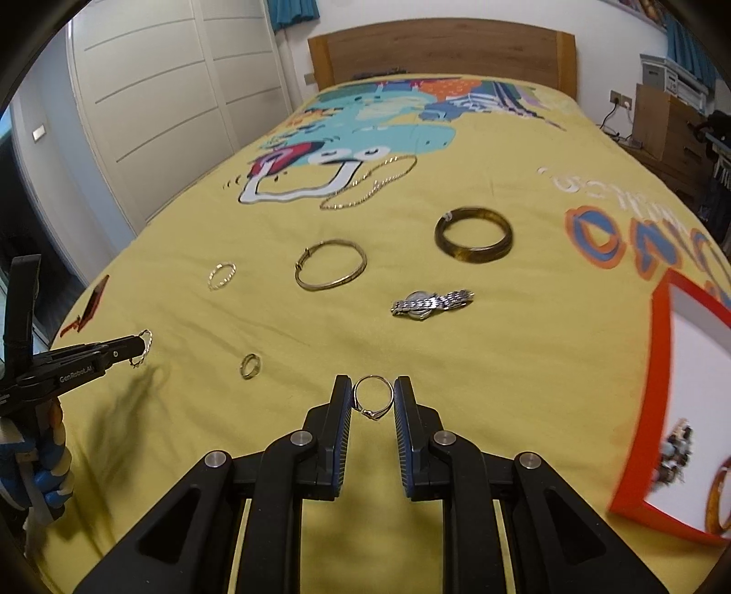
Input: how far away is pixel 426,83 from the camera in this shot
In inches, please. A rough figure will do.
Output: 37 in.
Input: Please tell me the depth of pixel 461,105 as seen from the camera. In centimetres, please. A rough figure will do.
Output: 76 cm.
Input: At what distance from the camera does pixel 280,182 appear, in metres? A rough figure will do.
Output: 0.43 m.
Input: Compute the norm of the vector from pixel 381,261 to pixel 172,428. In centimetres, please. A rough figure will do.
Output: 24 cm.
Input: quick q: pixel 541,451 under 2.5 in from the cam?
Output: Nope.
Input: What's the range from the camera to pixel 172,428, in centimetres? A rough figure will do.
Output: 18 cm.
